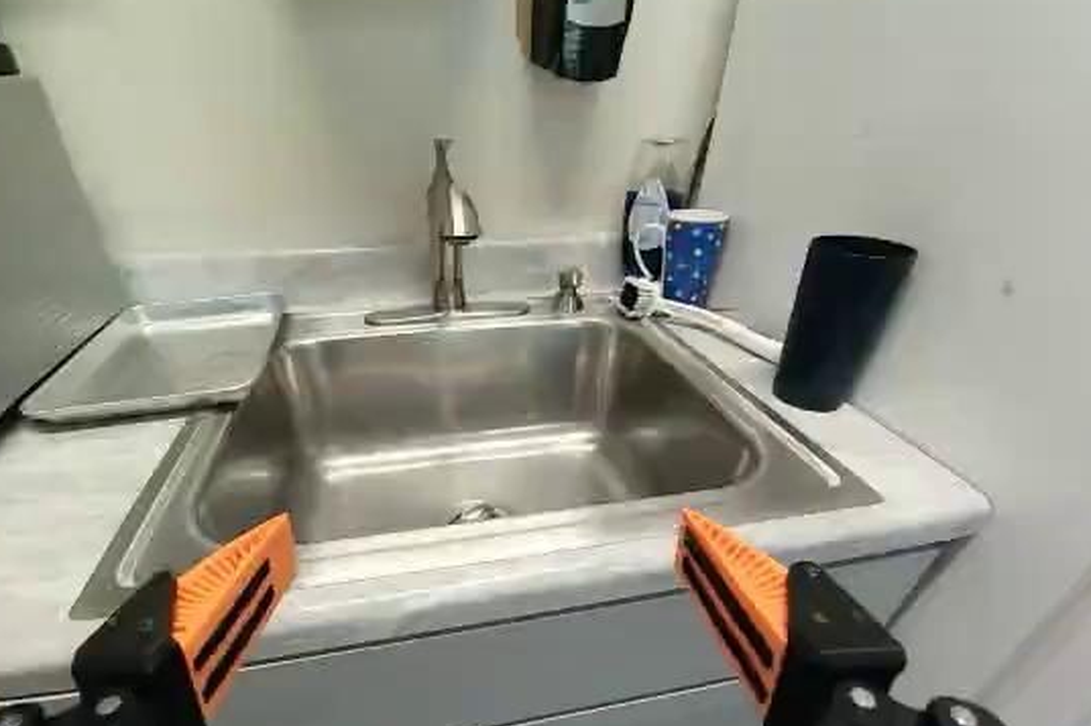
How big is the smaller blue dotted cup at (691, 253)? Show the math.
Physical span: about 13.1 cm
Edges: (680, 301), (702, 211)
Span in pixels = sqrt((702 - 680)^2 + (301 - 211)^2) = 93 px
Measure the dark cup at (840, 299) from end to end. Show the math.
Physical span: about 17.9 cm
Edges: (792, 403), (869, 239)
Span in pixels = sqrt((869 - 792)^2 + (403 - 239)^2) = 181 px
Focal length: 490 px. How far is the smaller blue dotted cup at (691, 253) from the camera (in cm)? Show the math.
Distance from the camera = focal length * physical span / span in pixels = 490 * 13.1 / 93 = 69.0 cm
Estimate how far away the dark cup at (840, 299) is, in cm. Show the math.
Distance from the camera = focal length * physical span / span in pixels = 490 * 17.9 / 181 = 48.5 cm
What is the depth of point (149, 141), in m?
0.663
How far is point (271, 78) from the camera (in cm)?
65.6
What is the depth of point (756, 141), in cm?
65.0
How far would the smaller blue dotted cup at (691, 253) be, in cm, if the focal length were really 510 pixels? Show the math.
Distance from the camera = focal length * physical span / span in pixels = 510 * 13.1 / 93 = 71.8 cm
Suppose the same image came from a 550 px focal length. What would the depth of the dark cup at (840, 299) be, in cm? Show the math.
Distance from the camera = focal length * physical span / span in pixels = 550 * 17.9 / 181 = 54.4 cm
